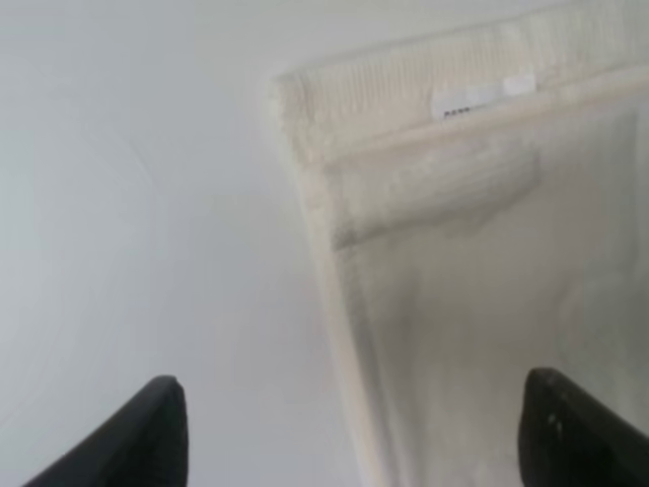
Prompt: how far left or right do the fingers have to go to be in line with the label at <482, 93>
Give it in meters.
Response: Around 0.038 m to the right.

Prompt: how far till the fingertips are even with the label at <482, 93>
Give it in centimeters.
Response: Still 6.9 cm.

